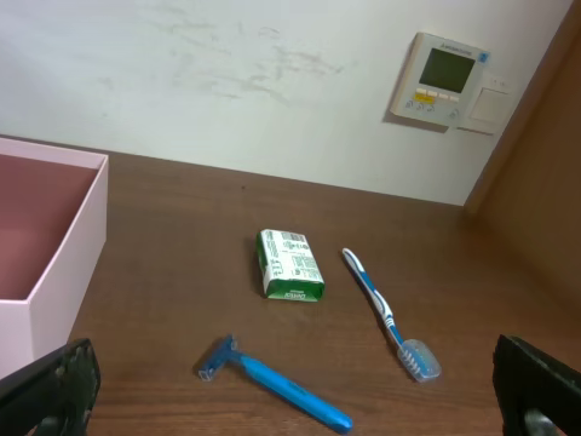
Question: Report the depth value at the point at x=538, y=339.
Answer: 44.7 centimetres

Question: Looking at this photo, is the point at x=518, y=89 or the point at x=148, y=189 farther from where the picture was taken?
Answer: the point at x=518, y=89

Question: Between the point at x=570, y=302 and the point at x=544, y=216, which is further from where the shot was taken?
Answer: the point at x=544, y=216

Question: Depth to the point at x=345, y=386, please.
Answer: 31.6 centimetres

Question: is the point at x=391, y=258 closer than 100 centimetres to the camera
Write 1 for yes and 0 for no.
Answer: 1

